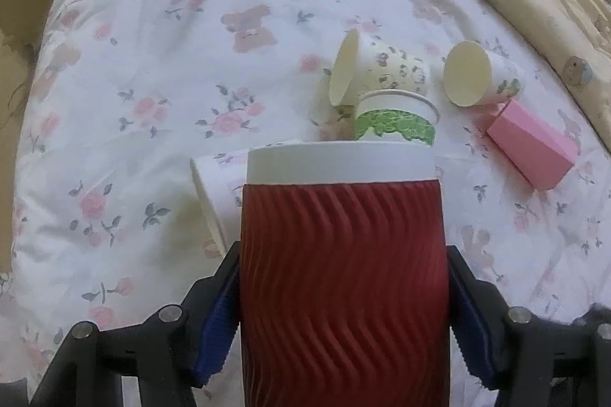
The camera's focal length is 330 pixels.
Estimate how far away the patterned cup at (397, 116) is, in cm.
25.0
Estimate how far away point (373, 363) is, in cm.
7.0
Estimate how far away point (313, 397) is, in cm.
6.8
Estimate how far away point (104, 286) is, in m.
0.164
